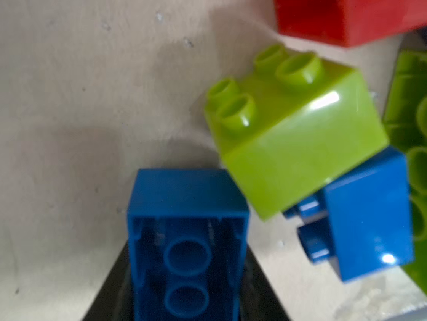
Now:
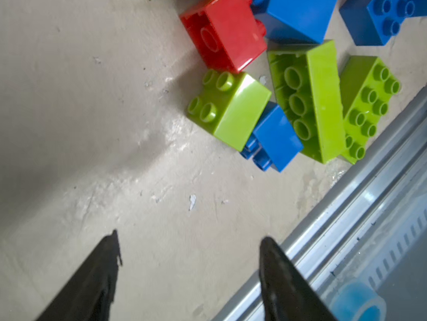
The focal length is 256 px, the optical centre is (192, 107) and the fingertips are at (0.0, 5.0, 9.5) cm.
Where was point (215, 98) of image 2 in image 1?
[263, 92]
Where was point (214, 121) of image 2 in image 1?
[243, 134]
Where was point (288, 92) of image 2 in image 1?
[410, 140]
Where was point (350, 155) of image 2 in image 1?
out of view
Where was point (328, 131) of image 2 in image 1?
out of view
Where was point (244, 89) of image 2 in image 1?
[337, 101]
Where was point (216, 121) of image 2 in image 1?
[248, 136]
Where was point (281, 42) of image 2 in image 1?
out of view
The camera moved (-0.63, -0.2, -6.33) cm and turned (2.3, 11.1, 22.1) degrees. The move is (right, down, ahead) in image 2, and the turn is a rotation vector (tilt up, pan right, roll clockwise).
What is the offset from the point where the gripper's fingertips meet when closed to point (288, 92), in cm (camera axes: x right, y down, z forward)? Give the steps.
Same point in image 1: (410, 140)
Lens distortion: small
Corrected for the turn = (410, 140) rotated by (-2.3, -11.1, -22.1) degrees = (335, 80)
Shift in x = 335 − 288 = 47 px
Pixels from centre = 335 − 192 = 143 px
Depth = (focal length × move right − pixels from centre × move ahead) / shift = (256 × (-0.63) − 143 × (-6.33)) / 47 = (-161.28 − (-905.19)) / 47 = 743.91 / 47 = 15.8 cm
Right of the camera = (x − centre x) × depth / focal length = (288 − 192) × 15.8 / 256 = 5.9 cm
Down from the camera = (y − centre y) × depth / focal length = (92 − 107) × 15.8 / 256 = -0.9 cm
From the fingertips = (right, down, depth) − fingertips = (5.9, -0.9, 15.8) − (0.0, 5.0, 9.5) = (5.9, -5.9, 6.3) cm
Would closing now pinch that exact spot? no
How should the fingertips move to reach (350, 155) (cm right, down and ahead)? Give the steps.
Same point in image 1: out of view, so can't triangulate
Depth by eye ≈ 17.4 cm
Right of the camera ≈ 10.8 cm
Down from the camera ≈ 3.1 cm
From the fingertips = (right, down, depth) − fingertips = (10.8, 3.1, 17.4) − (0.0, 5.0, 9.5) = (10.8, -1.9, 7.9) cm
Would closing now pinch that exact spot? no
